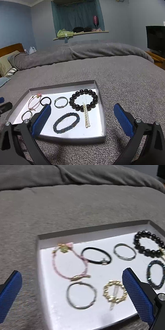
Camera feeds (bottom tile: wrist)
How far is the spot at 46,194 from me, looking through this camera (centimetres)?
about 50.7 cm
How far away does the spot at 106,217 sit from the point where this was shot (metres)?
about 0.378 m
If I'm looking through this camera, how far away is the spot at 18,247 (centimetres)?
about 26.3 cm
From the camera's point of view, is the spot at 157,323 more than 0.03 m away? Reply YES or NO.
YES
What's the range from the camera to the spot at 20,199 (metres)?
about 0.464 m
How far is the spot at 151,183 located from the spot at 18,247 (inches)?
about 34.5 in
